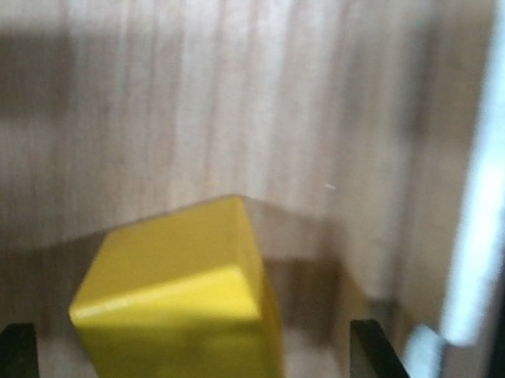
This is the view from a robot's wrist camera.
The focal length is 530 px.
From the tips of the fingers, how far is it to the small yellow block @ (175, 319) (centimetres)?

About 2.5 cm straight-line.

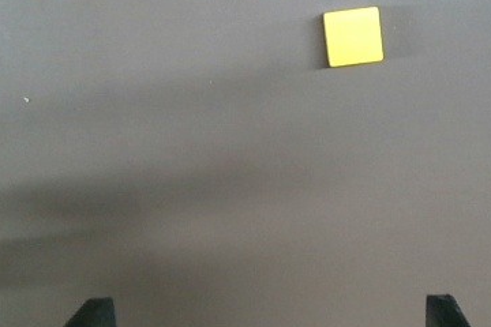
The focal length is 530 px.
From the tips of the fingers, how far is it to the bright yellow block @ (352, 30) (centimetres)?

About 38.3 cm straight-line.

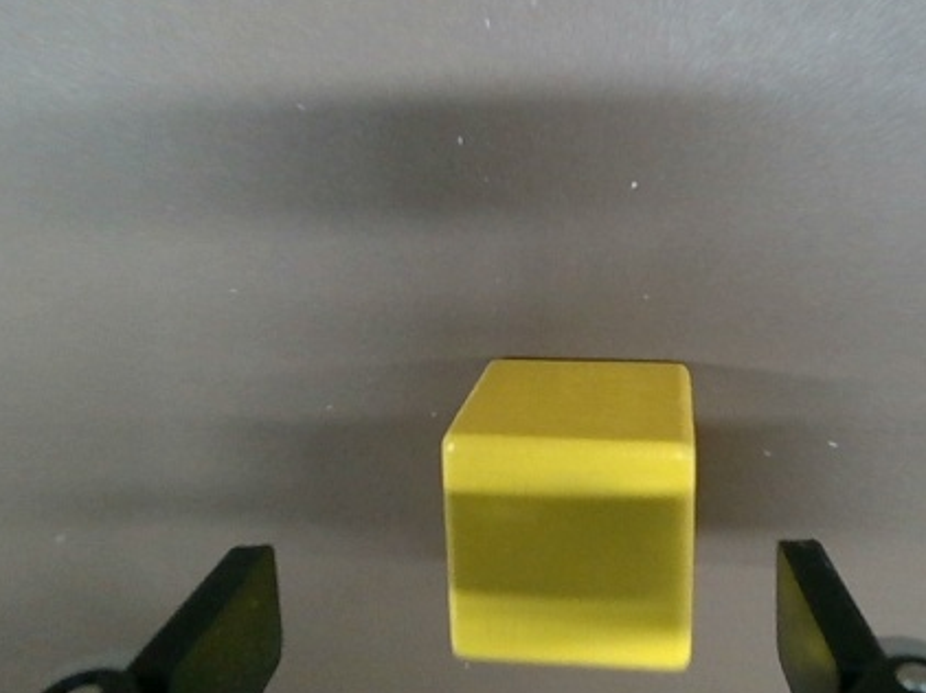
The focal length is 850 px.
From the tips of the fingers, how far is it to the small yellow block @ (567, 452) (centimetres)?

About 2.3 cm straight-line.

